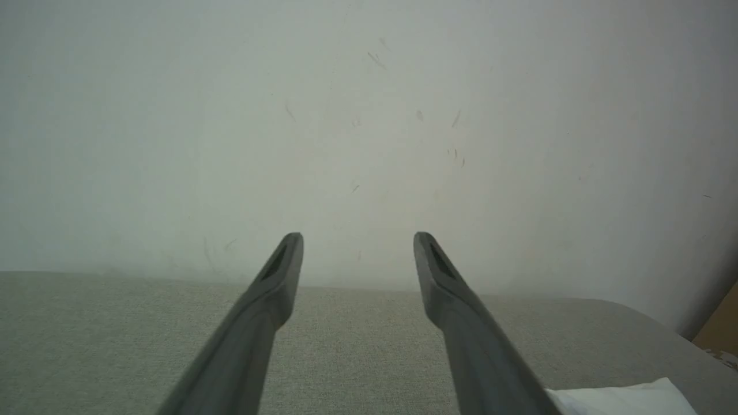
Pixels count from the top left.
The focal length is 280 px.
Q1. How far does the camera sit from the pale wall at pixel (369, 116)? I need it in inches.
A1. approximately 17.4 inches

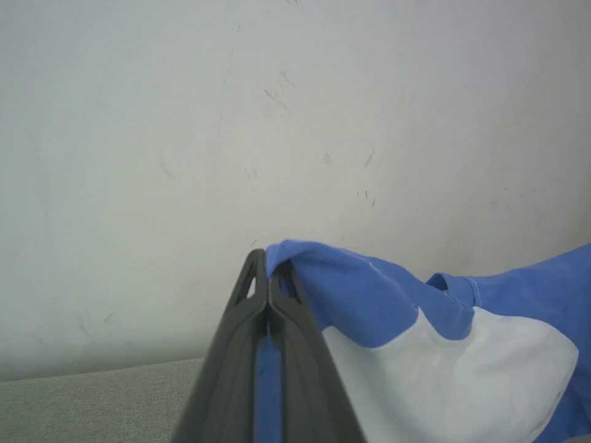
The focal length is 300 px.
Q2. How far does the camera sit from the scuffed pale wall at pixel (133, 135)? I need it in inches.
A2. approximately 12.2 inches

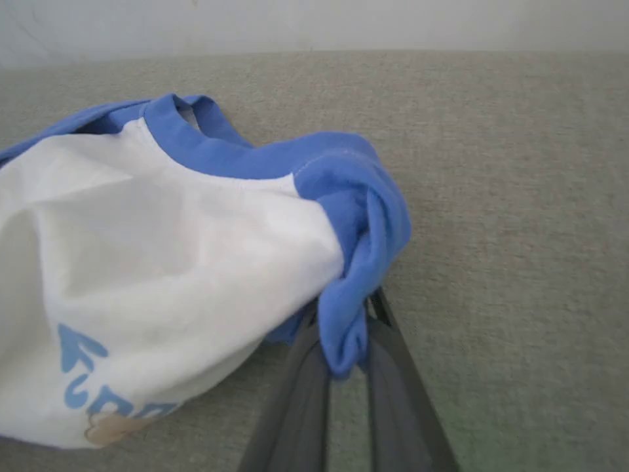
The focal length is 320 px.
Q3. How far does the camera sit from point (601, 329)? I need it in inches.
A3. approximately 4.5 inches

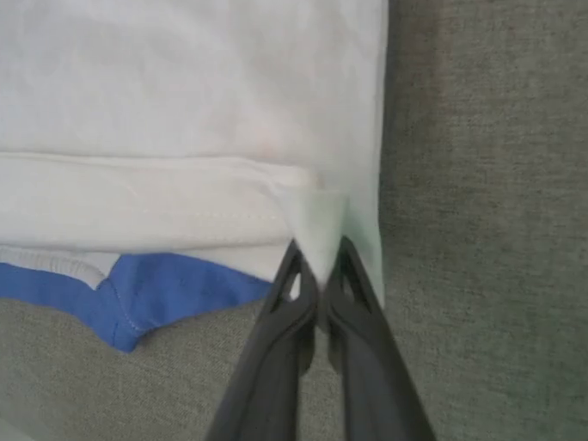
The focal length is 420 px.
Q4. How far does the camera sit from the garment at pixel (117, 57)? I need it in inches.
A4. approximately 6.9 inches

